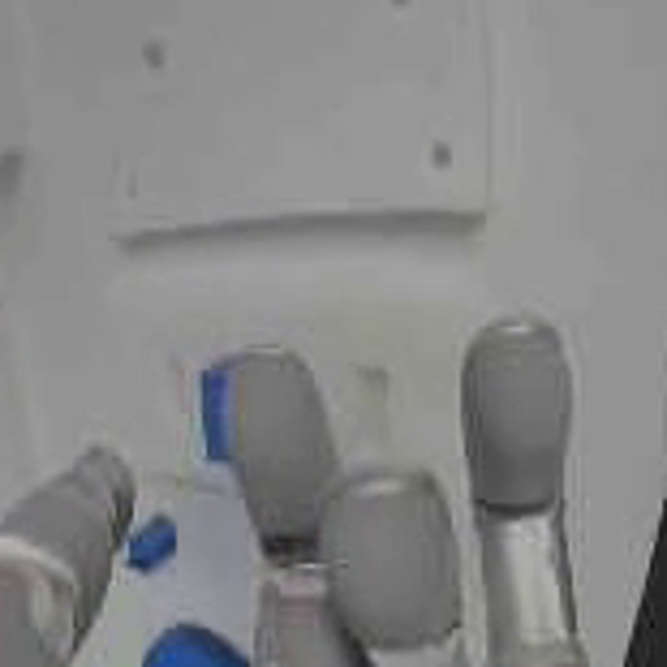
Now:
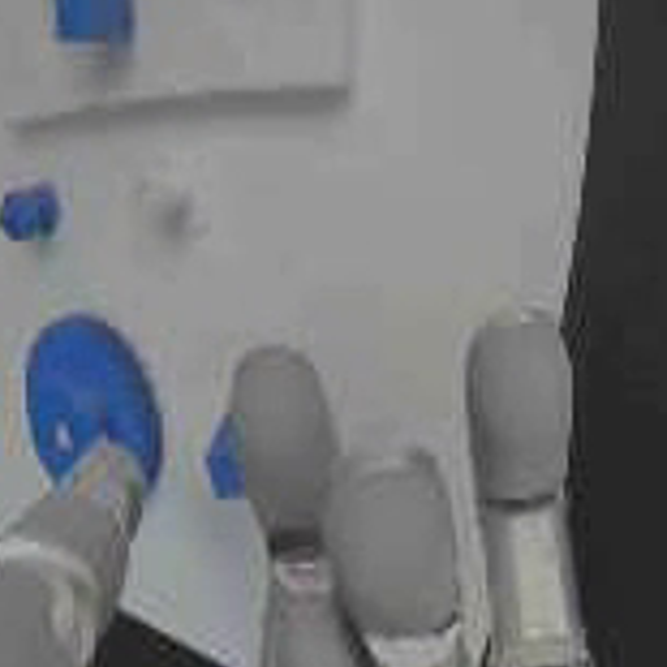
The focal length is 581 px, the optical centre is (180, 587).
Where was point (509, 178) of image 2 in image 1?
[577, 602]
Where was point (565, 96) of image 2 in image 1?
[627, 547]
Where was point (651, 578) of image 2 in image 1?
out of view
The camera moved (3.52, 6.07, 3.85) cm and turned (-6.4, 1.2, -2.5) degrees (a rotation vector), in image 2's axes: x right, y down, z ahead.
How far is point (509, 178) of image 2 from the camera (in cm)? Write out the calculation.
Match in image 1: (577, 602)
Lens distortion: too large to triangulate
Depth by eye ≈ 9.8 cm
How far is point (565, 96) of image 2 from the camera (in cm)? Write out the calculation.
Match in image 1: (627, 547)
Lens distortion: too large to triangulate
Depth by eye ≈ 8.3 cm
